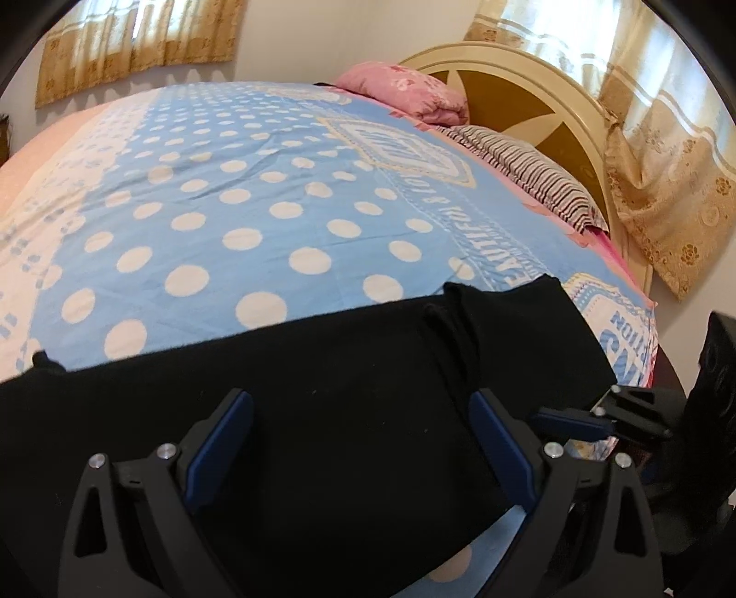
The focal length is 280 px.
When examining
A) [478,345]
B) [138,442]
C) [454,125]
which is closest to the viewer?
[138,442]

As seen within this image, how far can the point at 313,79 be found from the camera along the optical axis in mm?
1626

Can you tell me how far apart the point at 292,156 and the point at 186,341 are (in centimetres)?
29.6

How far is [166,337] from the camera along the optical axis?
13.4 centimetres

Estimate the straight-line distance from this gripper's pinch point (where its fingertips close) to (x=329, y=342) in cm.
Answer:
3.6

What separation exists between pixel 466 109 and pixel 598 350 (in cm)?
132.7

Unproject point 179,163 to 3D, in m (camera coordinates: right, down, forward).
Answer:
(-0.223, -0.187, 0.259)

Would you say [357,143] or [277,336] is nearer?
[277,336]

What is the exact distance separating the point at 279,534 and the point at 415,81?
132.8 cm

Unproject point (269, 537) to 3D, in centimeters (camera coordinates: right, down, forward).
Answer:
(-3.8, 9.5, 8.7)

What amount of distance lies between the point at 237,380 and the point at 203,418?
2.6cm

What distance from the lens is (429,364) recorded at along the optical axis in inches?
6.64

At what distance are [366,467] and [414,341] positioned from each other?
0.085 meters

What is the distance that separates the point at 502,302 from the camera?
0.209m

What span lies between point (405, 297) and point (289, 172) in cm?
21.1

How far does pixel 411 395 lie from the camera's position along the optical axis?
0.152m

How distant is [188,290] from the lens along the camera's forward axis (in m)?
0.159

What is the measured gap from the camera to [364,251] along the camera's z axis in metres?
0.234

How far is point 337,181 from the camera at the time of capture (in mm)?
310

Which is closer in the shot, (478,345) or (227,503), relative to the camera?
(227,503)

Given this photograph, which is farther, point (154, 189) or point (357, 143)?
point (357, 143)

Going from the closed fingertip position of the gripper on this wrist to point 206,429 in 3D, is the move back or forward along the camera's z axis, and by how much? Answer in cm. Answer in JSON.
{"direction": "back", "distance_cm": 4.9}

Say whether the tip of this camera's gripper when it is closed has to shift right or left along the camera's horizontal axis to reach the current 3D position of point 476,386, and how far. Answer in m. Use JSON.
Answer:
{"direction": "right", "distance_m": 0.073}

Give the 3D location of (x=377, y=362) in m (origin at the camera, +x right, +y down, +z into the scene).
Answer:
(0.010, 0.028, 0.159)

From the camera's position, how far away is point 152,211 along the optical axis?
0.196 m

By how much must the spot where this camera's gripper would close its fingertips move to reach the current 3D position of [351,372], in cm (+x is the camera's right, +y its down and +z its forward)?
(-0.4, -0.3, 1.9)

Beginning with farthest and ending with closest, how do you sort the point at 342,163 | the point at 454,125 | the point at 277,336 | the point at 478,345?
the point at 454,125 → the point at 342,163 → the point at 478,345 → the point at 277,336
